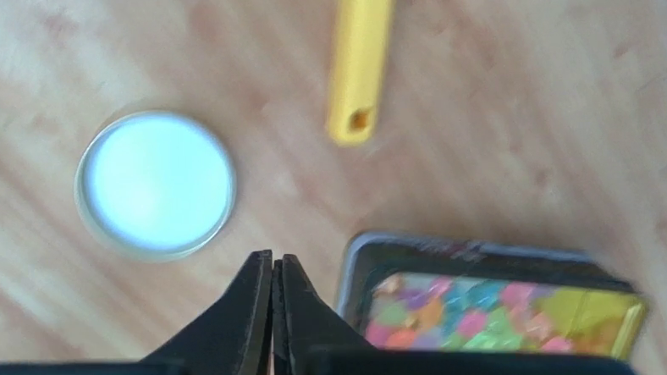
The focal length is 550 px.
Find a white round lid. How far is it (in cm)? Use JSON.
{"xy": [156, 187], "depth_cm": 31.2}
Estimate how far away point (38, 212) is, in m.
0.312
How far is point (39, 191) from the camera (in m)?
0.308
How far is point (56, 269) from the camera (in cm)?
32.5
